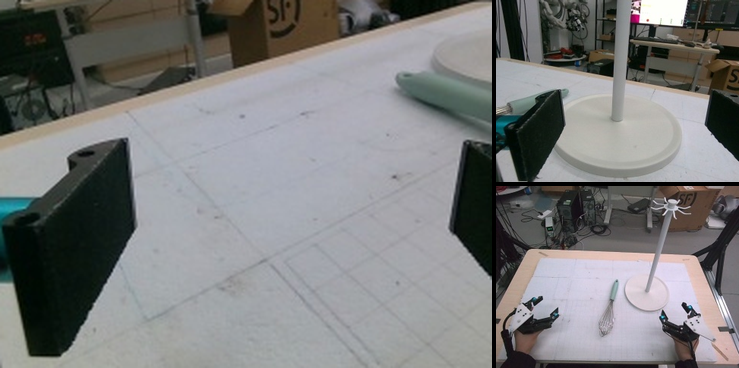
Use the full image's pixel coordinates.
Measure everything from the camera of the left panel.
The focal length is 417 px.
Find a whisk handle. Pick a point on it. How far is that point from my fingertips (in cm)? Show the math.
Where the fingertips would meet: pixel (288, 169), depth ≈ 11.4 cm
Whisk handle: pixel (460, 100), depth ≈ 31.4 cm
Forward = object depth - fingertip depth = 31.4 - 11.4 = 20.0 cm
Right of the fingertips ≈ 14.7 cm
Down from the fingertips ≈ -3.9 cm
Distance = sqrt(forward^2 + right^2 + down^2) = sqrt(20.0^2 + 14.7^2 + (-3.9)^2) = 25.1 cm
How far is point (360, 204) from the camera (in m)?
0.246
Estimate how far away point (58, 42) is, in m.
2.499
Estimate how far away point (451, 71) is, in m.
0.392
